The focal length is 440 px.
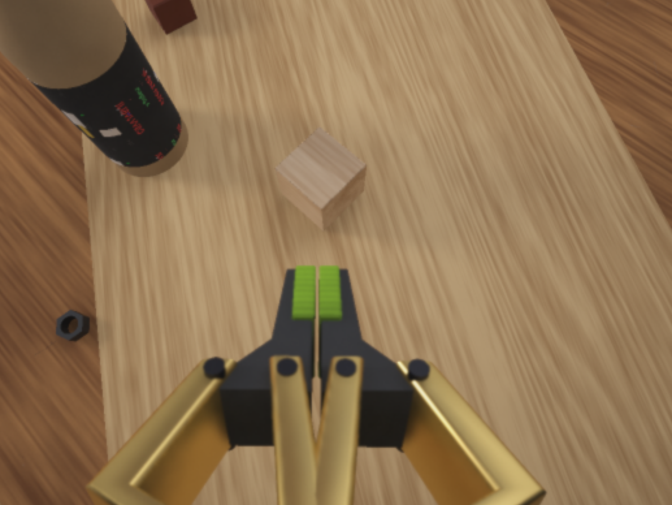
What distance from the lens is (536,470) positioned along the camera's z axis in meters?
0.25

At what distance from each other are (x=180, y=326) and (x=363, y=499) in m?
0.14

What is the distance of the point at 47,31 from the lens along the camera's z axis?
18.0 centimetres

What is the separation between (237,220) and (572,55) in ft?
0.88

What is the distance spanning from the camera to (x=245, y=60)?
32.6 centimetres

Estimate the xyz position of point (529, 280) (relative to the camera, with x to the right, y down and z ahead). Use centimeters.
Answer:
(11.8, 1.6, 27.8)

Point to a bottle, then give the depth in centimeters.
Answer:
(68,42), 18.6 centimeters

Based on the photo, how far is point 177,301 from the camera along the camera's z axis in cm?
27.5

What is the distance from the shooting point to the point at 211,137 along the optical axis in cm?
30.7

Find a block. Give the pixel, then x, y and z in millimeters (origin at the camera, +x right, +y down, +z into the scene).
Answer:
(321, 177), at (-9, -44, 256)

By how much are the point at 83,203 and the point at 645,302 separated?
0.36m

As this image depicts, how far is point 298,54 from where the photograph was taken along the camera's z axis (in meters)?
0.33

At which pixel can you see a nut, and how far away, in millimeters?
[65,323], 268 millimeters

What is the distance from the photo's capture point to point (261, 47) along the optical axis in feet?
1.08

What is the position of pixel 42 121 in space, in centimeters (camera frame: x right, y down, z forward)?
(-21.8, -9.7, 31.3)

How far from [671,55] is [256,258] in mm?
329

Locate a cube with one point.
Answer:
(168, 0)

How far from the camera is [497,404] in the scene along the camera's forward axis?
10.19 inches
